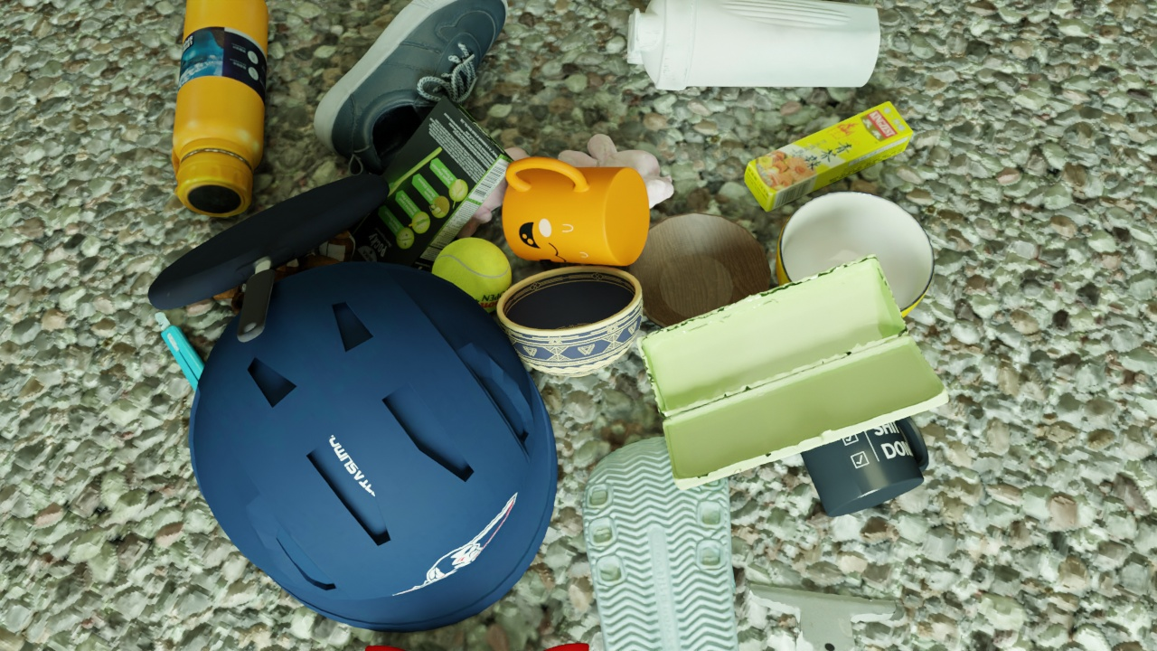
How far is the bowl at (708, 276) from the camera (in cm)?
68.9
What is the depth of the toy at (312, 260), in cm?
69.2
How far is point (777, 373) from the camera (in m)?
0.566
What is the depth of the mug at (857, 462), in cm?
60.9
